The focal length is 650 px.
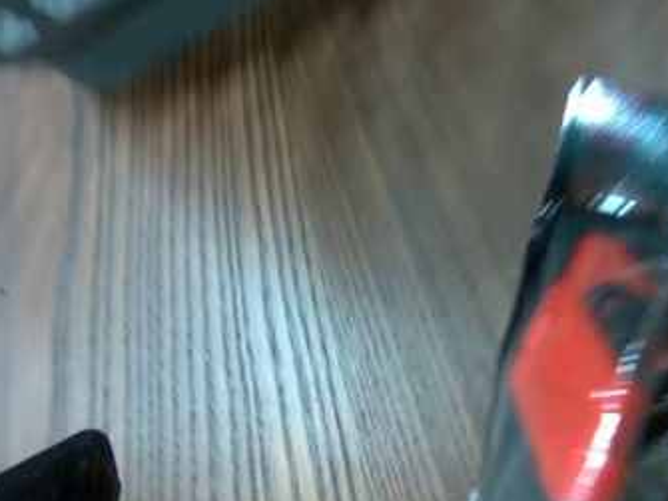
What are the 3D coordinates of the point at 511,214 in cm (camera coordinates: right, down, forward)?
(4.9, -1.0, 17.1)

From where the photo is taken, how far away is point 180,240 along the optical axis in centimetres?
24.6

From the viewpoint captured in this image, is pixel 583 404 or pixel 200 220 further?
pixel 200 220

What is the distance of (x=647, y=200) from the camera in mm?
135

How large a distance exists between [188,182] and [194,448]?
0.097m

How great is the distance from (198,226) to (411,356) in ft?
0.336

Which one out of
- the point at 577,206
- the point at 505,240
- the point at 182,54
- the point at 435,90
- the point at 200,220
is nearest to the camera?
the point at 577,206

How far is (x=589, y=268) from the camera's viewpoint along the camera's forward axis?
0.135 meters

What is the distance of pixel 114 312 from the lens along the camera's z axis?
0.255 metres

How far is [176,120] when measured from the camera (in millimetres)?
269

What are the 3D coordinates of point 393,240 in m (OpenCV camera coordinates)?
(0.018, -0.003, 0.191)

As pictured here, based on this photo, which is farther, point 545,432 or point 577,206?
point 577,206

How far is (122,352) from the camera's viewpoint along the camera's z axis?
245mm

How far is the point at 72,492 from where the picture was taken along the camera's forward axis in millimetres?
91

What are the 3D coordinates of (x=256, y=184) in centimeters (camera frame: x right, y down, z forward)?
(-2.6, -2.3, 23.2)

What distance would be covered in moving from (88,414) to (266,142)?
11.5cm

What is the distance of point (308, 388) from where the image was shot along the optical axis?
19.3 centimetres

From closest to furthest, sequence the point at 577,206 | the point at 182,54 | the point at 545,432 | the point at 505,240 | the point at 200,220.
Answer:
1. the point at 545,432
2. the point at 577,206
3. the point at 505,240
4. the point at 200,220
5. the point at 182,54

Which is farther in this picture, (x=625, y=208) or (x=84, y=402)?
(x=84, y=402)

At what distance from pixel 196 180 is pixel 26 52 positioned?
0.288 feet

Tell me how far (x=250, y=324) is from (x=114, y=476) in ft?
0.365

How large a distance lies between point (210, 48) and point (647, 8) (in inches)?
6.78

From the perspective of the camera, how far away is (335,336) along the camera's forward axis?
193 millimetres
